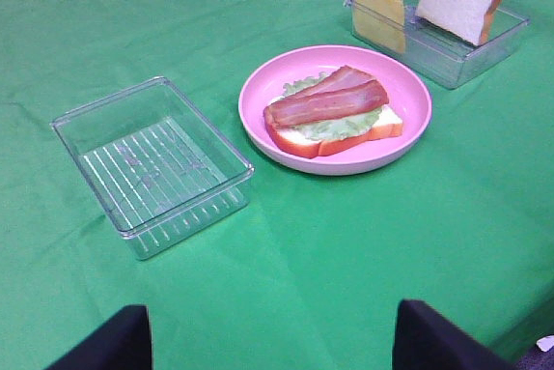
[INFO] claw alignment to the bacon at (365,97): Right: 11.0 cm, up: 0.4 cm.
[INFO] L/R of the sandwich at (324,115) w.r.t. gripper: Right.
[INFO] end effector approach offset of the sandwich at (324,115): 41.2 cm.
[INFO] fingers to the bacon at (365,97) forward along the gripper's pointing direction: 42.9 cm.
